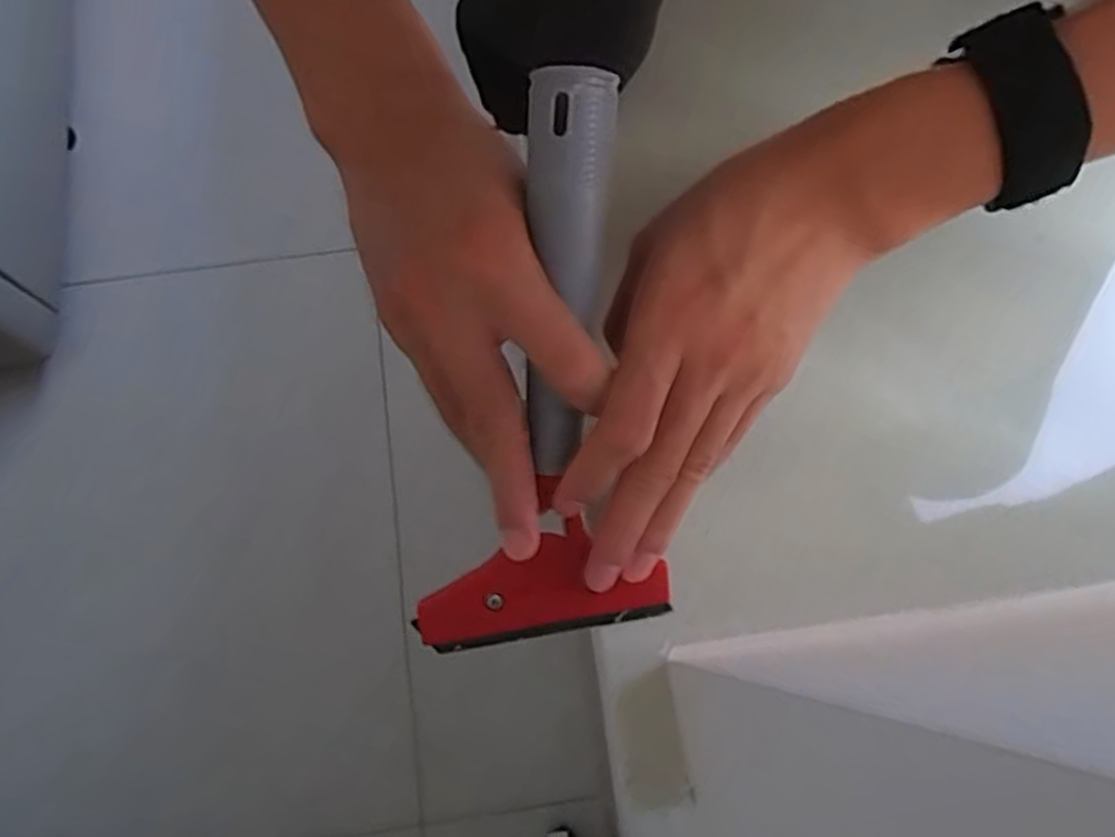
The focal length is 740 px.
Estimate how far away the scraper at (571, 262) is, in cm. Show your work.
Edge pixels: (535, 68), (593, 626)
Actual span ≈ 20.2 cm
Span in the image = √((593 - 535)² + (626 - 68)²) = 561 px
Distance = focal length × actual span / span in the image = 740 × 20.2 / 561 = 26.6 cm
